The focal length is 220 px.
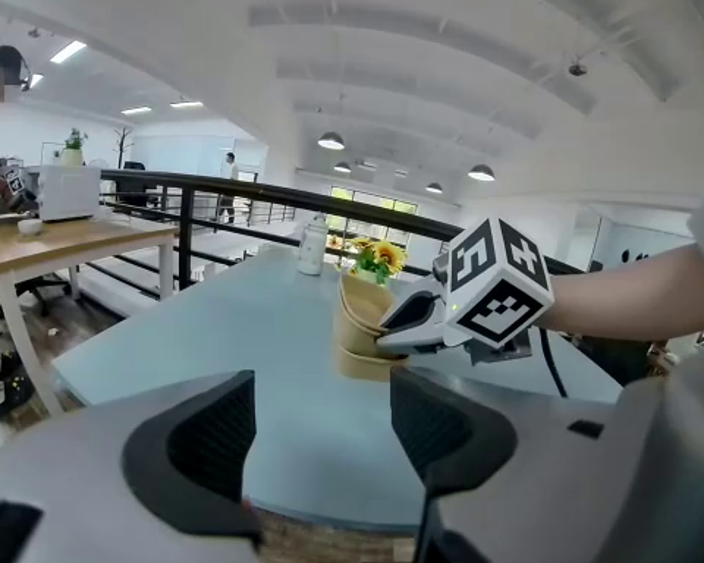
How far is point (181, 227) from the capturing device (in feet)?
3.12

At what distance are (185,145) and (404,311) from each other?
20.782 feet

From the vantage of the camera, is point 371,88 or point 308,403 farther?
point 371,88

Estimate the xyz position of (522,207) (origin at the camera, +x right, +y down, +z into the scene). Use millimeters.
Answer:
(3916, -1576, 4295)

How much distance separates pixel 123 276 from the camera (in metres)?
1.16

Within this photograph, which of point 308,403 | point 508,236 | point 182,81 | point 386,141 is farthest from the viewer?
point 386,141

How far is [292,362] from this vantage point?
31.2cm

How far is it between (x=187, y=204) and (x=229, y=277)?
0.78 m

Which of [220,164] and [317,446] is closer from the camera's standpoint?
[317,446]

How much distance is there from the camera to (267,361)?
0.979 ft

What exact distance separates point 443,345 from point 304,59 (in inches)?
186.74

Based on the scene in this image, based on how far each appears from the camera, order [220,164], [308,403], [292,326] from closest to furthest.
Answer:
[308,403]
[292,326]
[220,164]

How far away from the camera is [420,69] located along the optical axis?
8.777ft

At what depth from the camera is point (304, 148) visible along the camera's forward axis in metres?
5.77

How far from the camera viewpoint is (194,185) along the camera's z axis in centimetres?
86.8

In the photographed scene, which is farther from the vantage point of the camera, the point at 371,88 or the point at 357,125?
the point at 357,125

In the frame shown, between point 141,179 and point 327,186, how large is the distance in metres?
5.92

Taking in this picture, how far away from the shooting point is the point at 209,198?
10.774ft

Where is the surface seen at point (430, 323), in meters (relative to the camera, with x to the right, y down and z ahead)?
(0.085, 0.045, 0.236)

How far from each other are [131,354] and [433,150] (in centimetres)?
626.2

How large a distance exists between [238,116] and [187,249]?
11.670 ft

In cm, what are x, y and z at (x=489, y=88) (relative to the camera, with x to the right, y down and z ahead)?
(241.3, -311.0, 265.1)

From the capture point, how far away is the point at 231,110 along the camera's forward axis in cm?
274.1
